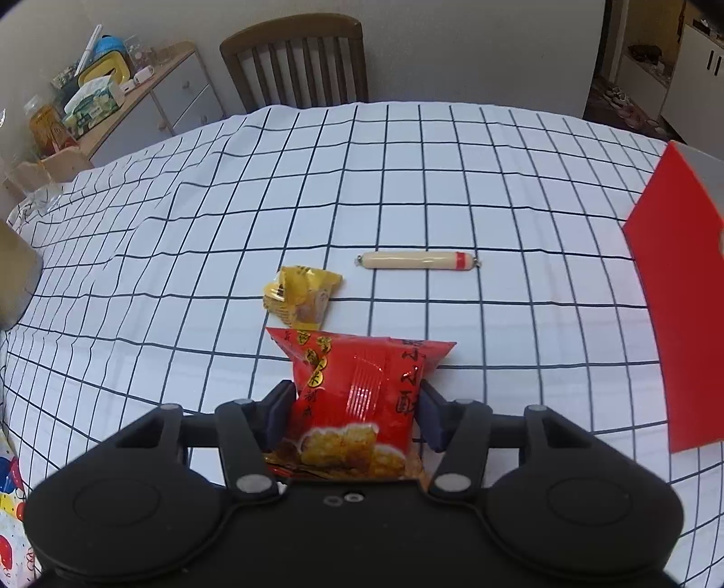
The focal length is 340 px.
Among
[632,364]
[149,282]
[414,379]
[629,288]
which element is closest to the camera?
[414,379]

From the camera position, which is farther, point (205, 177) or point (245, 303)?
point (205, 177)

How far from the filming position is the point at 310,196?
30.1cm

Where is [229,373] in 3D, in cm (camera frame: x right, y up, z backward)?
(-9.1, -4.7, -22.8)

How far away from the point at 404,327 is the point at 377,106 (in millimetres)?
299

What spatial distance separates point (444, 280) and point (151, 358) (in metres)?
0.243

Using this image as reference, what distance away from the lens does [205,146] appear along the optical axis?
1.246ft

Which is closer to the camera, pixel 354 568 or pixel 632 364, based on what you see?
pixel 354 568

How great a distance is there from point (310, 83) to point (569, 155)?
858mm

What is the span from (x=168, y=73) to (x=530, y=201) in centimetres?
95.1

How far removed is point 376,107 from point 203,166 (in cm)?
22.2

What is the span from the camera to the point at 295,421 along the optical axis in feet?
0.404

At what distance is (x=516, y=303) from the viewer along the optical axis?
22.2 centimetres

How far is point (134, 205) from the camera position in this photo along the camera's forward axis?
0.353 metres

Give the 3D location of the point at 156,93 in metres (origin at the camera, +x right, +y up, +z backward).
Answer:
(-0.515, 0.556, -0.625)

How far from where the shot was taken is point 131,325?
26.1cm

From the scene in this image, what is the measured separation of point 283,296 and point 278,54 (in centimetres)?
99.3

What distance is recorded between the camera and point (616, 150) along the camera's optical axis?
0.950ft

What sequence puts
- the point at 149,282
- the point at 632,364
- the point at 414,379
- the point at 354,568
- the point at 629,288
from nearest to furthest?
1. the point at 354,568
2. the point at 414,379
3. the point at 632,364
4. the point at 629,288
5. the point at 149,282

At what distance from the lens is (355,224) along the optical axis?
276mm

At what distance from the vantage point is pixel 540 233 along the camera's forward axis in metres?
0.247

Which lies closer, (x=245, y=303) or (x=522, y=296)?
(x=522, y=296)

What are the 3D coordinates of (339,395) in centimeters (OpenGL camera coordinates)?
(-0.6, -3.3, -12.4)
